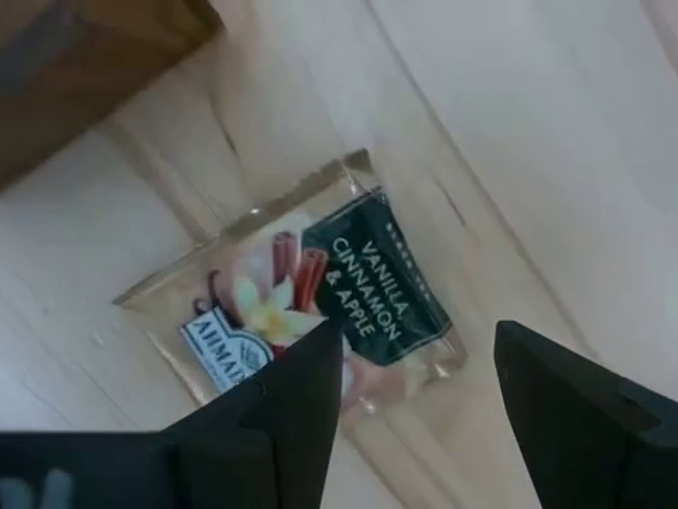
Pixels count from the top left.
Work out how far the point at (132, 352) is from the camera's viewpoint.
approximately 13.4 cm
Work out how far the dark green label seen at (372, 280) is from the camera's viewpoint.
approximately 12.2 cm
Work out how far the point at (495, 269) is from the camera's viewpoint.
approximately 12.7 cm
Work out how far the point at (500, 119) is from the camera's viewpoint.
approximately 12.1 cm
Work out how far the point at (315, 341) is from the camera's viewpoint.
approximately 9.2 cm
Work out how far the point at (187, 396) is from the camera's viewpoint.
approximately 13.5 cm
